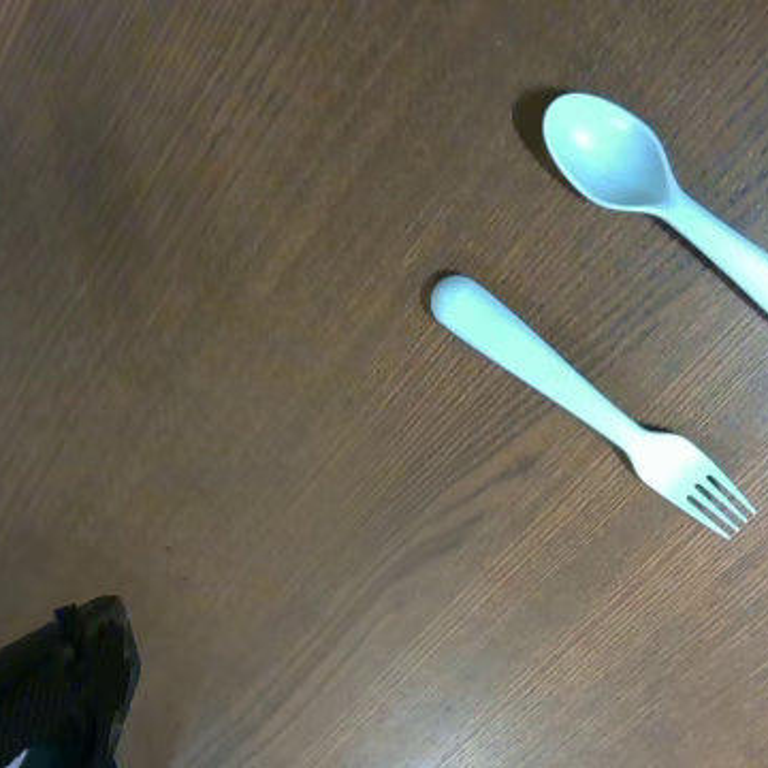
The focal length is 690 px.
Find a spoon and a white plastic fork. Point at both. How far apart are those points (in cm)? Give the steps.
Spoon: at (604, 146), depth ≈ 25.9 cm
White plastic fork: at (670, 461), depth ≈ 29.2 cm
Offset across the image ≈ 12.7 cm
Depth offset = 29.2 − 25.9 = 3.3 cm
Distance = √(offset across the image² + depth offset²) = √(12.7² + 3.3²) = 13.1 cm
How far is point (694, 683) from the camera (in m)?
0.33
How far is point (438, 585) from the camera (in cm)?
32.7
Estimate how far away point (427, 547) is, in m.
0.32
